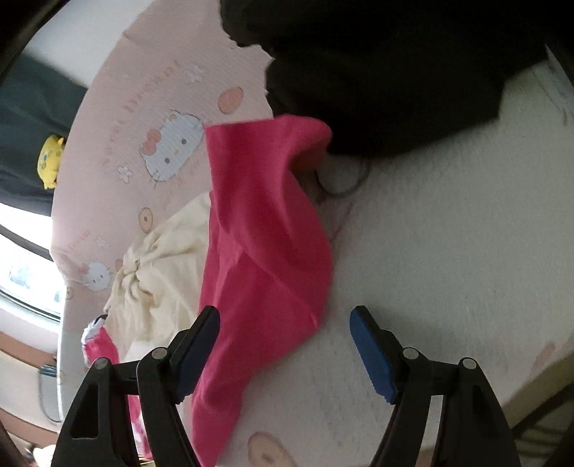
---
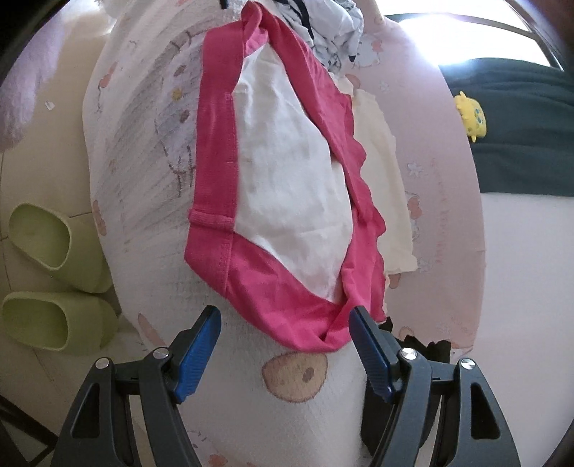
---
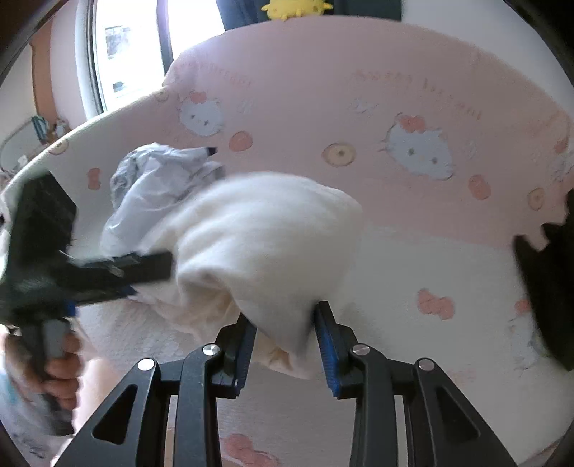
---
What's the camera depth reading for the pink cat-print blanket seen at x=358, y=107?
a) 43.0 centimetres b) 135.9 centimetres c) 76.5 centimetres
a) 43.0 centimetres
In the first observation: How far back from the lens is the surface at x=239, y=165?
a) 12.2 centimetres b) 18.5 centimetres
a) 12.2 centimetres
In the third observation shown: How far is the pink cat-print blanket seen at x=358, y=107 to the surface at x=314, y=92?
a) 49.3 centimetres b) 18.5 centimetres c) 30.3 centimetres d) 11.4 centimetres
d) 11.4 centimetres
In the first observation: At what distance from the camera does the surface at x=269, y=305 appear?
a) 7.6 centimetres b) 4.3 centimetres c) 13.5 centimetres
c) 13.5 centimetres
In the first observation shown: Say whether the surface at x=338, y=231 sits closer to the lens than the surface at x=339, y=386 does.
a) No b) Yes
a) No
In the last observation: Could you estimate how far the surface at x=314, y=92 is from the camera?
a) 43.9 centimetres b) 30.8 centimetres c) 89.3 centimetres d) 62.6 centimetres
a) 43.9 centimetres
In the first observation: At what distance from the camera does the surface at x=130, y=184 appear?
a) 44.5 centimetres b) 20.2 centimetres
a) 44.5 centimetres
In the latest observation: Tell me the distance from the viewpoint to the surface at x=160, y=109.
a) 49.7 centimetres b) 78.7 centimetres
a) 49.7 centimetres
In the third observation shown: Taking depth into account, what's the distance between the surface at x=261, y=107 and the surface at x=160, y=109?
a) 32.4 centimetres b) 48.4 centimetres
a) 32.4 centimetres
